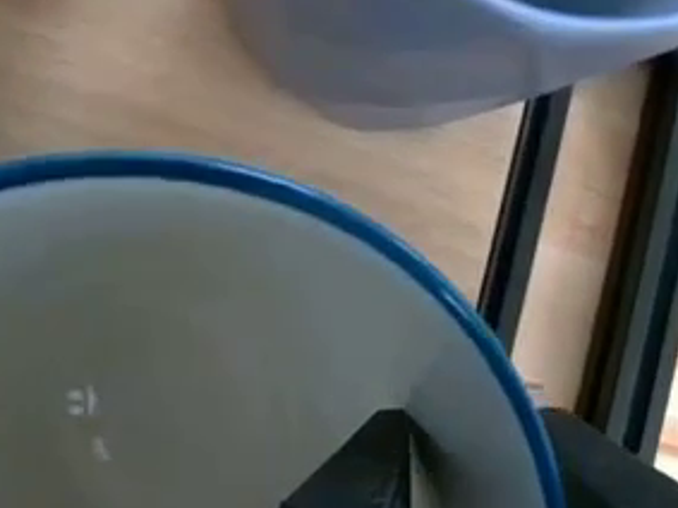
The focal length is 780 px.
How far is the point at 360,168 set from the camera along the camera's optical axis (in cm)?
18.5

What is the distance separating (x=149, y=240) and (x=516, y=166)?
12.3 centimetres

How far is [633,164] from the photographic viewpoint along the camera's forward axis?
245 mm

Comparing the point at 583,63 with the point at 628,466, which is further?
the point at 583,63

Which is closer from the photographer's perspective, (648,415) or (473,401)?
(473,401)

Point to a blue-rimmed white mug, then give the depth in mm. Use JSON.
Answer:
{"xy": [80, 430], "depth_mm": 134}

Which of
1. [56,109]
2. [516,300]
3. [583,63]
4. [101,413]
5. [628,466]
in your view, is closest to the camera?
[628,466]

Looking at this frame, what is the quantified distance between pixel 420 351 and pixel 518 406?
14mm

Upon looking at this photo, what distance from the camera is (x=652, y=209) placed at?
233mm

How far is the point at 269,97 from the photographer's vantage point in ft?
0.59

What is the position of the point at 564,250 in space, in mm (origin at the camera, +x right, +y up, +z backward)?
(71, 1, -239)

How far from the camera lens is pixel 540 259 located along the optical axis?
0.776 feet

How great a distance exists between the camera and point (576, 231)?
0.788 ft

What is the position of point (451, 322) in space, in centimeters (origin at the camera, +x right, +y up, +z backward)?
(1.2, -0.7, -8.2)

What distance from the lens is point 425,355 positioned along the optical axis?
0.09m

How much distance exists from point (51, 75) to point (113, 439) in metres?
0.08

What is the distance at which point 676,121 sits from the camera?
0.23m
